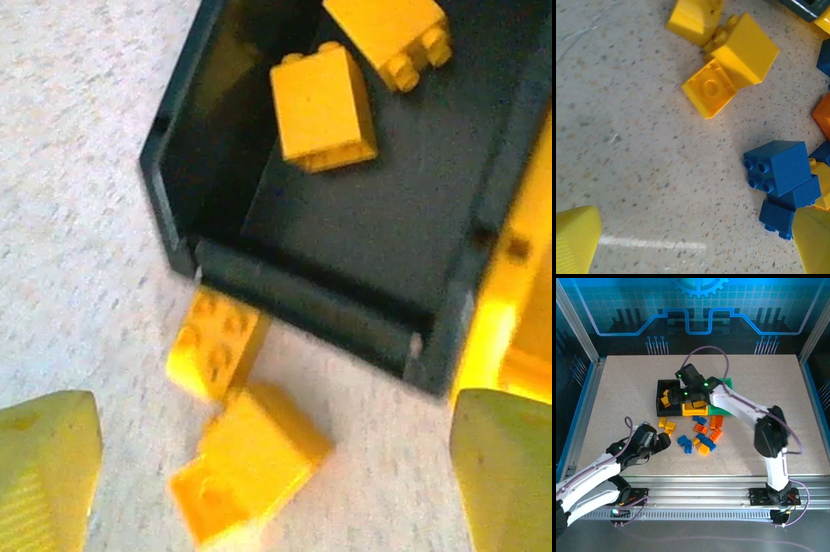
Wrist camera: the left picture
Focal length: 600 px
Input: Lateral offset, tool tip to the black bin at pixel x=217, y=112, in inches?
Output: Left by 0.8 inches
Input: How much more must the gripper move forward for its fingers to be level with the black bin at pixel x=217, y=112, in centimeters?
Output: 15.2 centimeters
